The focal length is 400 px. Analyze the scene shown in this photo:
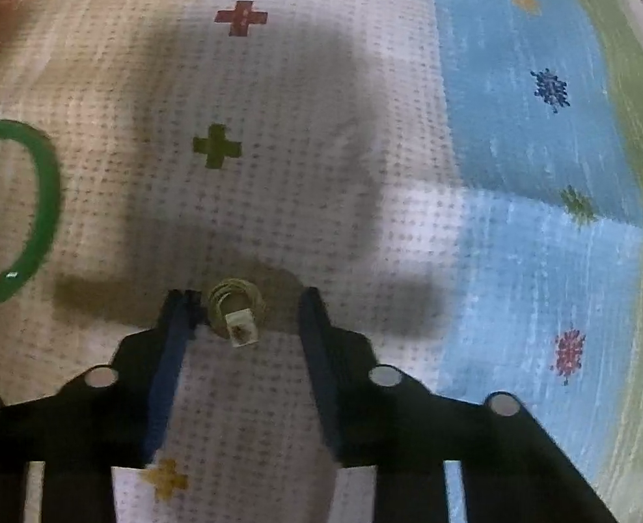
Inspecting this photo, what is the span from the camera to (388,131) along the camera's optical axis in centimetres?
13.2

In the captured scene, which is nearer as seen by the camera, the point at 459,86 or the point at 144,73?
the point at 144,73

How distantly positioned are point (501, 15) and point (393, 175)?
11.7 centimetres

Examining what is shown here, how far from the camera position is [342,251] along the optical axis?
0.12 metres

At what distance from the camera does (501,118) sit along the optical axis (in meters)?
0.14

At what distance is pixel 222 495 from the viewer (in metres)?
0.11

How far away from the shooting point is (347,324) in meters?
0.12

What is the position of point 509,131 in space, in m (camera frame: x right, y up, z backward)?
(0.078, 0.049, -0.143)

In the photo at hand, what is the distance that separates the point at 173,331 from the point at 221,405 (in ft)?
0.11

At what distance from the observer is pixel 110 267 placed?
0.11 metres

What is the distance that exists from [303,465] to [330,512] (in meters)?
0.02

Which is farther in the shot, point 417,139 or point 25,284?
point 417,139

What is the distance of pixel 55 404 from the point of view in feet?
0.21

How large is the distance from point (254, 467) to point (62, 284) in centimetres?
8.4

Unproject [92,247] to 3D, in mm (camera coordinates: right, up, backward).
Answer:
(-72, 3, -112)

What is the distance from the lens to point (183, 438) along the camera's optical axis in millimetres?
109

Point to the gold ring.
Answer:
(237, 310)
